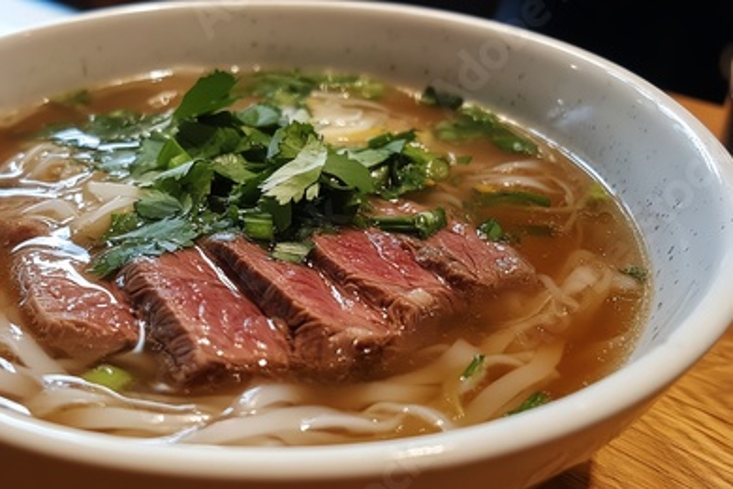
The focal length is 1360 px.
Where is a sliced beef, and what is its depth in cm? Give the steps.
Location: (309, 313)
Edges: (211, 237), (378, 367)
Apparent span = sqrt((378 - 211)**2 + (367 - 237)**2) = 212 px
Real span ~ 4.3 cm
Distance = focal length * real span / apparent span = 1360 * 4.3 / 212 = 27.6 cm
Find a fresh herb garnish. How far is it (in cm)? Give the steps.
Location: (250, 170)
Edges: (55, 140), (450, 166)
Apparent span = sqrt((450 - 55)**2 + (166 - 140)**2) = 396 px
Real span ~ 9.1 cm
Distance = focal length * real span / apparent span = 1360 * 9.1 / 396 = 31.3 cm
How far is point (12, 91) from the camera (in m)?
0.370
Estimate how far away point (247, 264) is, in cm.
28.9
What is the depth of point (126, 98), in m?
0.385
